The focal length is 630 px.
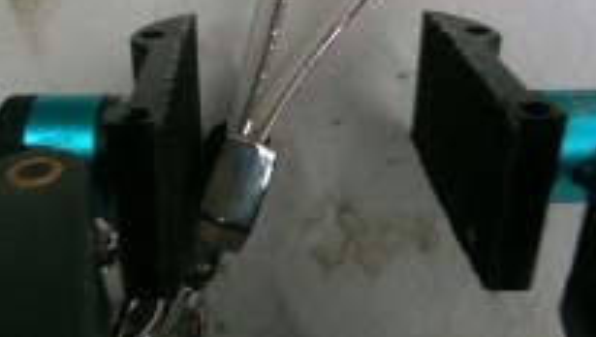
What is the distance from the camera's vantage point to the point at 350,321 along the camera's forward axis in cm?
10.1

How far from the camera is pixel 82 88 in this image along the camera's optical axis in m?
0.109

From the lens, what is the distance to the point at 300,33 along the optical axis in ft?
0.375

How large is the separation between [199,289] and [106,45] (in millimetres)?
47

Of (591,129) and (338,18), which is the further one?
(338,18)

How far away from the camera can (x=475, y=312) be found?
102mm

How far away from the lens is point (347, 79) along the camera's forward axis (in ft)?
0.369

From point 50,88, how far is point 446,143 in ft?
0.223

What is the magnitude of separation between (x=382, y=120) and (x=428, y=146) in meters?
0.013

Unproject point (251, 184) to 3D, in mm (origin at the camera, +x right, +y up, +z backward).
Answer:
(-7, -2, -94)

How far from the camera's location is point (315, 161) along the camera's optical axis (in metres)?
0.108

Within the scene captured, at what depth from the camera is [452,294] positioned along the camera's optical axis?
0.103m

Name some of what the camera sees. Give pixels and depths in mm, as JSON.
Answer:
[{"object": "metal clasp", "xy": [234, 190], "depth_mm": 92}]

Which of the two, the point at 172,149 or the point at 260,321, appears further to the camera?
the point at 260,321

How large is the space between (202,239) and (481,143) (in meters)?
0.042

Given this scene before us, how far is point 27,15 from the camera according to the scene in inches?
4.42

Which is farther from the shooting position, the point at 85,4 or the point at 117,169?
the point at 85,4

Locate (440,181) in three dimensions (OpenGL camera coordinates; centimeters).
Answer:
(2.0, -0.2, -9.2)
